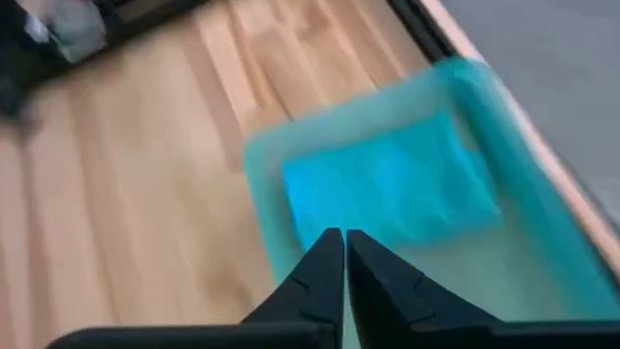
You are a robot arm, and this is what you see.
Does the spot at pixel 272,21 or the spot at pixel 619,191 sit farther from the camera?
the spot at pixel 619,191
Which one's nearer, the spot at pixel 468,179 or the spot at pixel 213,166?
the spot at pixel 468,179
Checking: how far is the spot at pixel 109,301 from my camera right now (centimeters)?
about 33 cm
